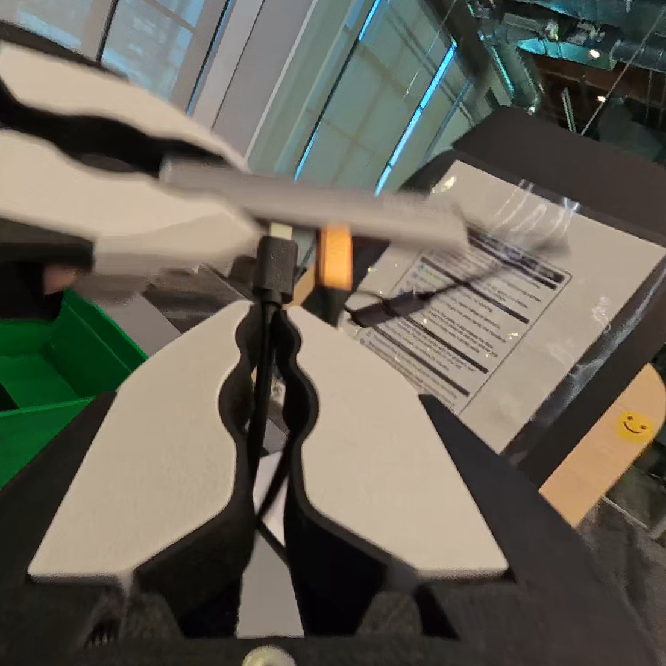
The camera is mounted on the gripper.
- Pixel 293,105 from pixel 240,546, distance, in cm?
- 385 cm
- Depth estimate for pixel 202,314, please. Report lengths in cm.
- 294 cm
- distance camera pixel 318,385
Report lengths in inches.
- 4 in
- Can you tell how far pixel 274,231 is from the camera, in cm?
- 16 cm
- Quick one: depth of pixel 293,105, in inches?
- 139 in
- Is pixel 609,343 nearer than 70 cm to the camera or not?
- yes
